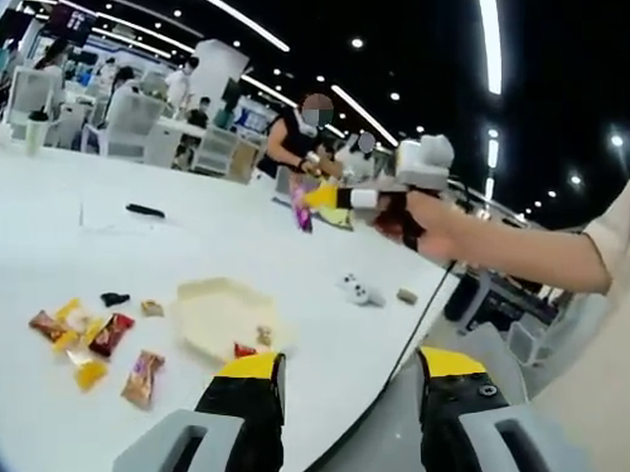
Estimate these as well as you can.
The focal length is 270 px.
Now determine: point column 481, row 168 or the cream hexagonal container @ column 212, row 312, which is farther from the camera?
point column 481, row 168

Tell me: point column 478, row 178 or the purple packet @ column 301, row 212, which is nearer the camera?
the purple packet @ column 301, row 212

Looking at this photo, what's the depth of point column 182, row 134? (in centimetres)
about 258.0 centimetres

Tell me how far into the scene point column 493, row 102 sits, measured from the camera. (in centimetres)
about 272.7 centimetres

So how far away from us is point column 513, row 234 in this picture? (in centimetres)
about 24.6 centimetres

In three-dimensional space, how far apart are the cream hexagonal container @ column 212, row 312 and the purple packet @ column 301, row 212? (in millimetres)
about 244 millimetres

